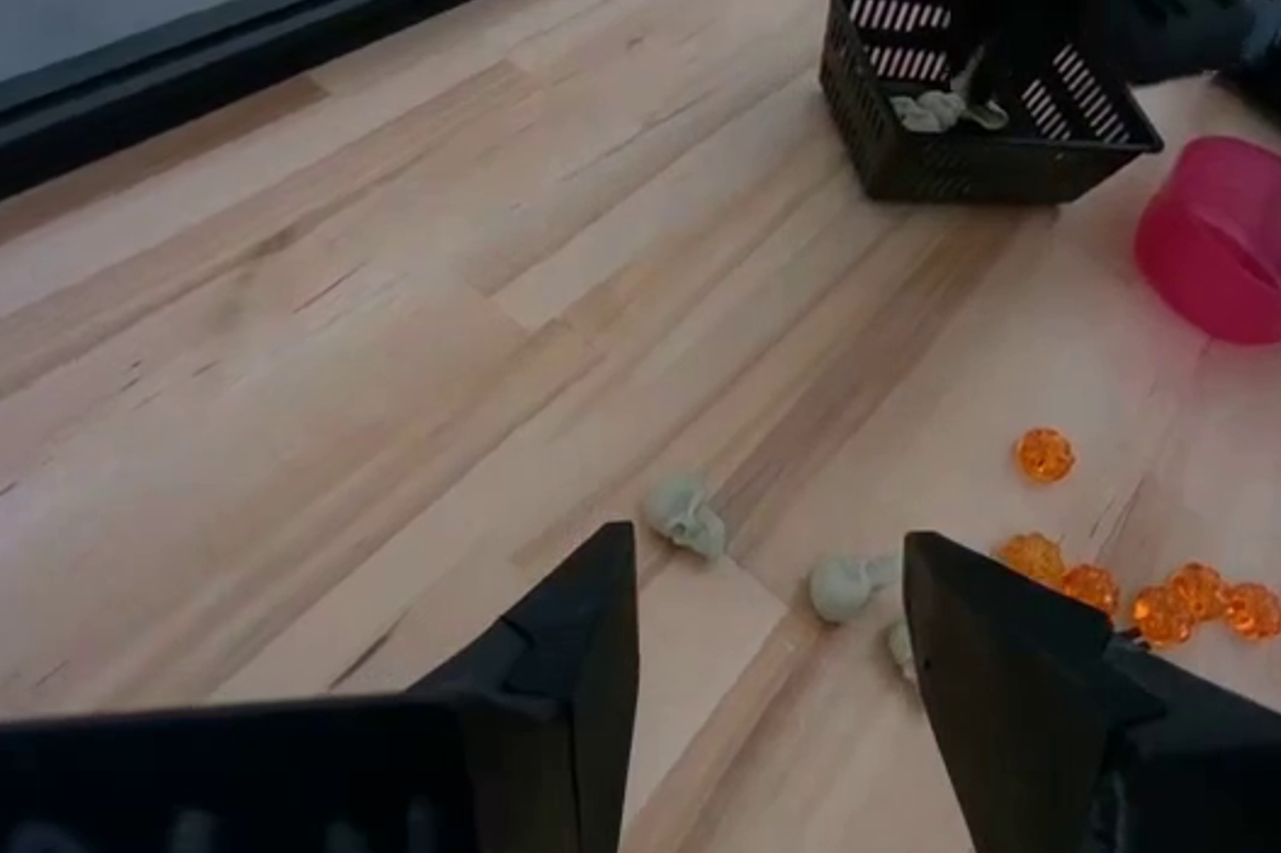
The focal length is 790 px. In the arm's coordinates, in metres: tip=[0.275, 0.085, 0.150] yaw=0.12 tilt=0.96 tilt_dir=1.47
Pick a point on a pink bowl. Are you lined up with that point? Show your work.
Pink bowl: pixel (1231, 258)
Where the gripper would land if lowered vertically: (626, 775)
Gap right in the picture ~ 0.269 m
Gap up in the picture ~ 0.238 m
Picture right, in the arm's axes = (cos(yaw), sin(yaw)) = (cos(0.12), sin(0.12)) = (0.993, 0.120)
Picture up, in the arm's axes = (-sin(yaw), cos(yaw)) = (-0.120, 0.993)
Move = gap right * picture right + gap up * picture up = 0.269 * (0.993, 0.120) + 0.238 * (-0.120, 0.993) = (0.239, 0.269) m
New position = tip + move = (0.275, 0.085) + (0.239, 0.269) = (0.514, 0.354) m
Distance to move = sqrt(0.239**2 + 0.269**2) = 0.360 m
Lined up (within 0.02 m)? 0.360 >= 0.02, so no
